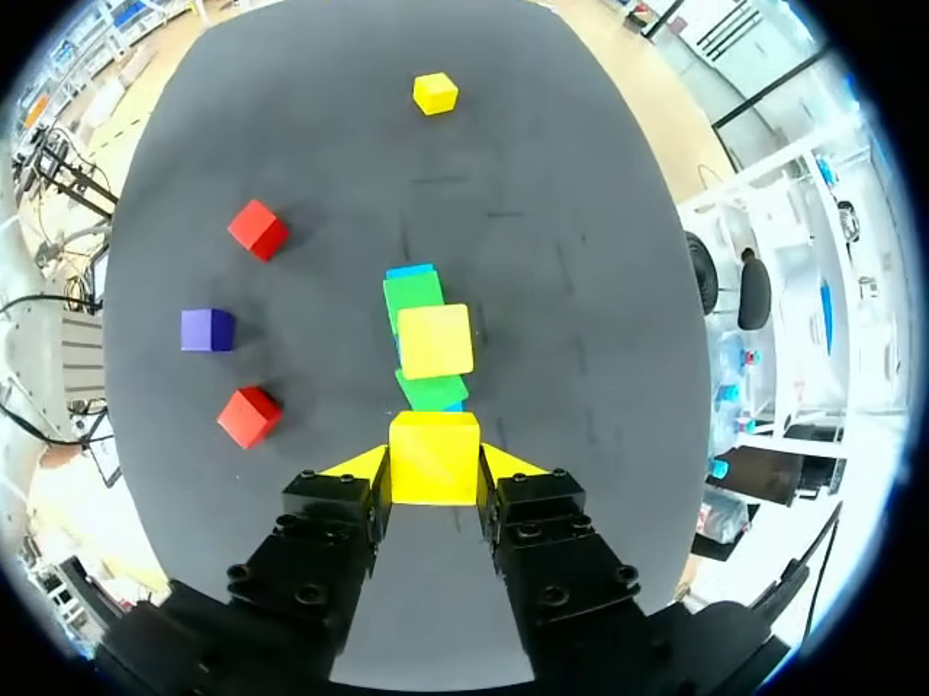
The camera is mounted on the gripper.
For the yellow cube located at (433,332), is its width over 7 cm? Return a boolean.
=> False
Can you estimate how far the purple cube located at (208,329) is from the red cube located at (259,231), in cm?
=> Roughly 8 cm.
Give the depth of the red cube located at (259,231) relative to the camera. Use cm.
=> Roughly 17 cm.
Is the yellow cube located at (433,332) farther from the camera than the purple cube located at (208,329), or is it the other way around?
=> The purple cube.
